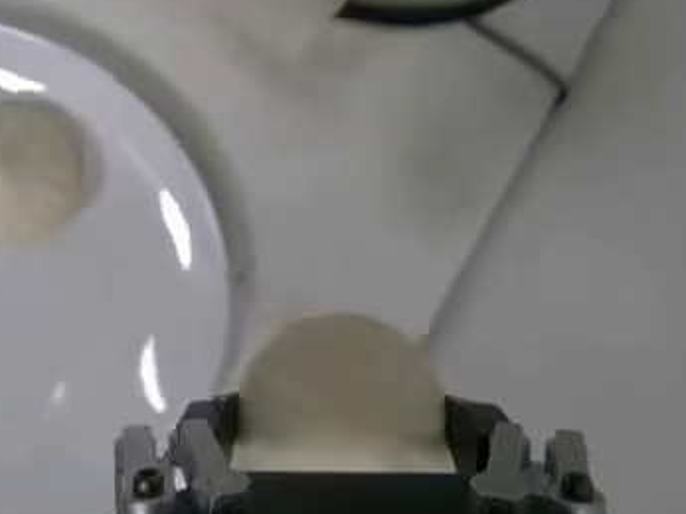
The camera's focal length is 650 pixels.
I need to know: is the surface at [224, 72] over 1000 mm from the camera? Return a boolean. false
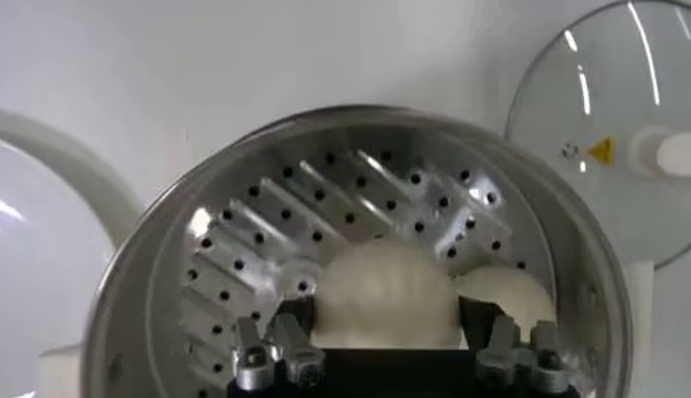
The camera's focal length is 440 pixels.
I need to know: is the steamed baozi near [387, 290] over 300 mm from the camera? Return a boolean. false
